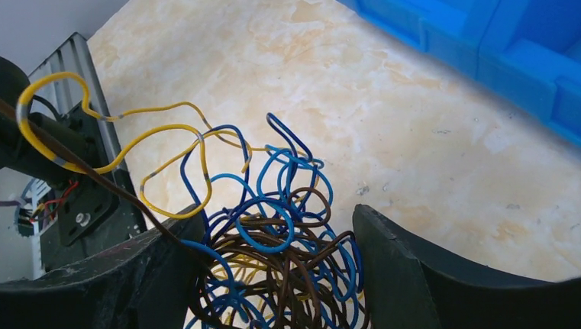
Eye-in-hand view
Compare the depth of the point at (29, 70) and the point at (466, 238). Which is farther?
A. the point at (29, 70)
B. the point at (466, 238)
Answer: A
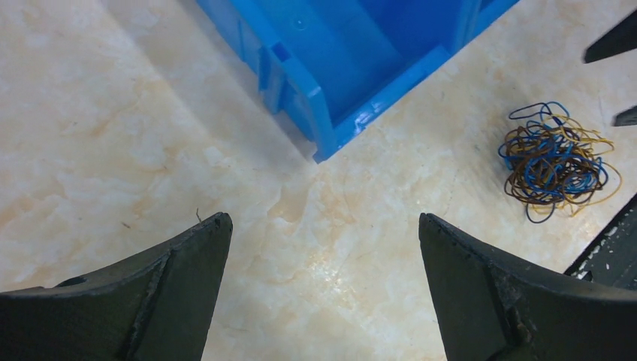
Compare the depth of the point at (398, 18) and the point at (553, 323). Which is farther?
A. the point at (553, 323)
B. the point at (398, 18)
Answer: B
